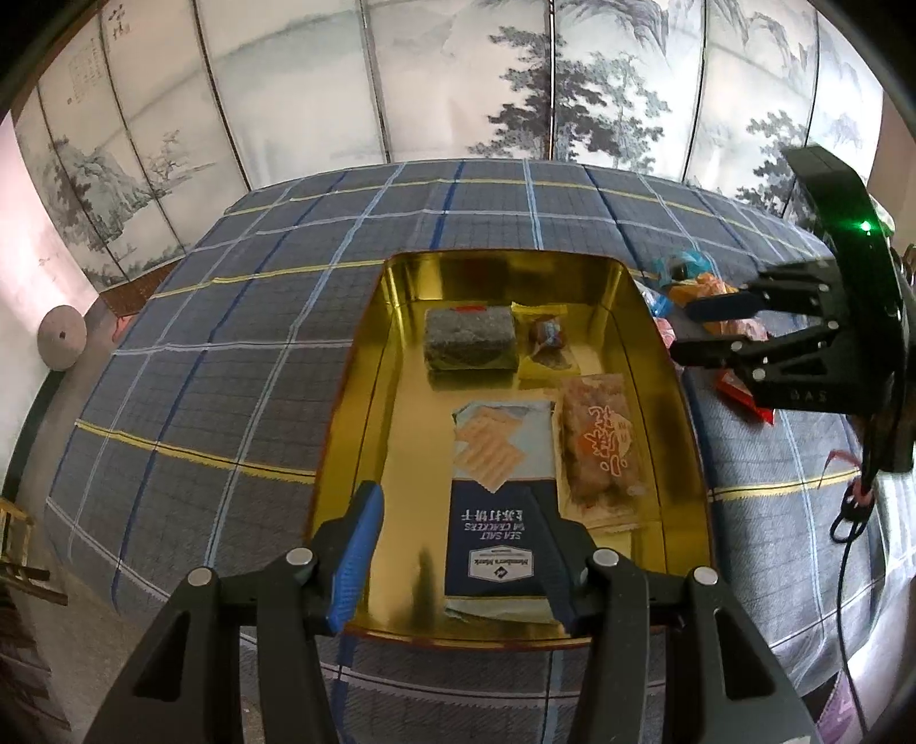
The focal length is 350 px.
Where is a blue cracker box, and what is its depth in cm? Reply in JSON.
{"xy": [498, 498], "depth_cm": 16.6}
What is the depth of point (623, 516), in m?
0.165
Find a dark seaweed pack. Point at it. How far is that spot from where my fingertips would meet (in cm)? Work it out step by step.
Where the fingertips would meet: at (450, 487), depth ≈ 13.1 cm
Dark seaweed pack: at (468, 338), depth ≈ 21.4 cm
Forward = object depth − fingertip depth = 21.4 − 13.1 = 8.3 cm
Right of the fingertips ≈ 1.0 cm
Down from the fingertips ≈ -7.0 cm
Total distance = √(forward² + right² + down²) = √(8.3² + 1.0² + (-7.0)²) = 10.9 cm
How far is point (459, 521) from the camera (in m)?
0.161
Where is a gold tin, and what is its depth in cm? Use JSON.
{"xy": [372, 401], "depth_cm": 21.4}
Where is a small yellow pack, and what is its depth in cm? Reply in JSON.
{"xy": [547, 344], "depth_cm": 21.4}
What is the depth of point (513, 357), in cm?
21.7
